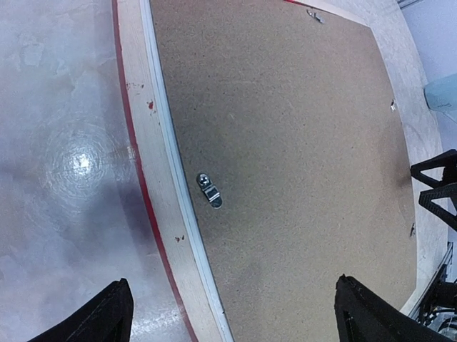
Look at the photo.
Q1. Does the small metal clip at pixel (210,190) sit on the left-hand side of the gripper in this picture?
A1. Yep

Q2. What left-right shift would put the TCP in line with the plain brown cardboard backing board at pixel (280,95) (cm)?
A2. The sideways correction needed to align the end effector with the plain brown cardboard backing board at pixel (280,95) is 3.9 cm right.

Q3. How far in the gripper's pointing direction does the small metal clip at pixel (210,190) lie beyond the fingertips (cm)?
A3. The axial distance from the jaws to the small metal clip at pixel (210,190) is 7.2 cm.

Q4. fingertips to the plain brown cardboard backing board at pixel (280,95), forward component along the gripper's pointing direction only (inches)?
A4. Looking down the gripper's axis, the fingertips are behind the plain brown cardboard backing board at pixel (280,95) by 5.2 in.

